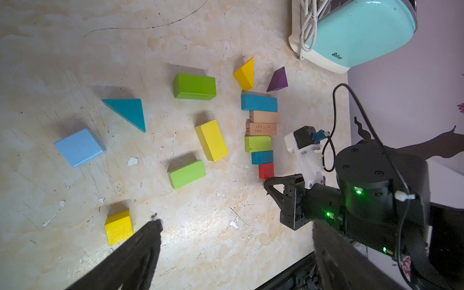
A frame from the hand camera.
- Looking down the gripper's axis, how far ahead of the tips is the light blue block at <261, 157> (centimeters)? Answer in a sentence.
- The fingertips would come level with the light blue block at <261, 157> after a forward move of 21.9 cm.
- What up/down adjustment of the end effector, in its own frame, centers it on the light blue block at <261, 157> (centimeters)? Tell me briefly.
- Move the gripper 9.4 cm down.
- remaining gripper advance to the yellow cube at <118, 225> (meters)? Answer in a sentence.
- The approach depth from the fingertips to the yellow cube at <118, 225> is about 0.068 m.
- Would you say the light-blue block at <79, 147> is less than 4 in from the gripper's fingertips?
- no
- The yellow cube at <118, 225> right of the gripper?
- no
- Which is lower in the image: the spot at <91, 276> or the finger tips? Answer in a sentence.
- The spot at <91, 276> is lower in the image.
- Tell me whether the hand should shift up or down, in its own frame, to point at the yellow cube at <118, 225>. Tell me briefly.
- Move down.
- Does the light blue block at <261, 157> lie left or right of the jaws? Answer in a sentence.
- The side of the gripper that the light blue block at <261, 157> is on is the right.
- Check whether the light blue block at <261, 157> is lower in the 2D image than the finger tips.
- No.
